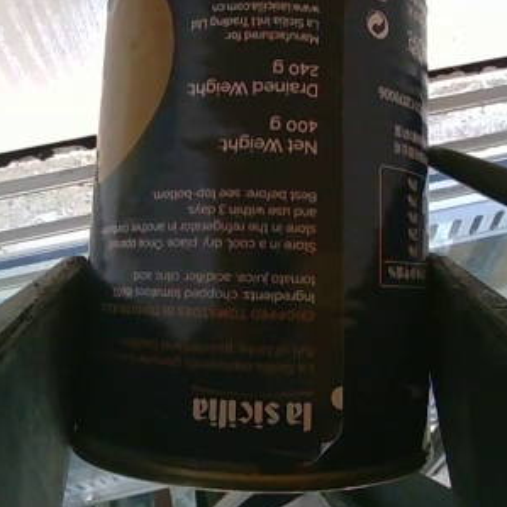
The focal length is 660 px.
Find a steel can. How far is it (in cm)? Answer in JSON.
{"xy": [253, 341], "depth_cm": 10.7}
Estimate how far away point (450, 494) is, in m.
0.15
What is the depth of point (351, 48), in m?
0.12
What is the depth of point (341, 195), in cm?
11.3
